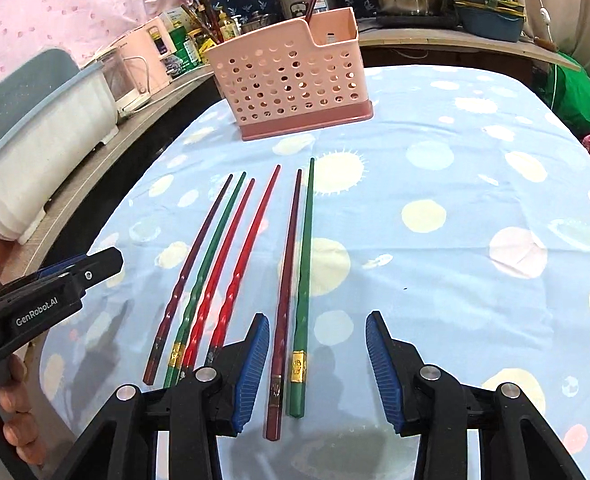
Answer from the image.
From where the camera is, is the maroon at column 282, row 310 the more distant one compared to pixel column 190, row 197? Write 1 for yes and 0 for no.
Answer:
0
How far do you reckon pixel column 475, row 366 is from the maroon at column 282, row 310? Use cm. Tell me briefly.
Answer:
approx 12.9 centimeters
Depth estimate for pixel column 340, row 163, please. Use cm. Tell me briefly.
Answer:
27.1 centimeters.
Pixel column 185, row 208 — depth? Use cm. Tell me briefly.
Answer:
31.1 centimeters.
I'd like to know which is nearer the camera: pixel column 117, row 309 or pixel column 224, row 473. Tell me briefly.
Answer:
Pixel column 224, row 473, by the look of it.
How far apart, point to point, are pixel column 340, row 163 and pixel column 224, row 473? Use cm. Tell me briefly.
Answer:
~27.9 centimeters
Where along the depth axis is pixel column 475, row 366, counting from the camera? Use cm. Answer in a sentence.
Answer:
I'd estimate 12.0 centimeters.
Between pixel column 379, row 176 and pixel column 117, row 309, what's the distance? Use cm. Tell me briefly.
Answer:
Close to 29.2 centimeters.
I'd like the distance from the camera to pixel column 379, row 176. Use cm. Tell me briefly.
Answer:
Maybe 24.3 centimeters.
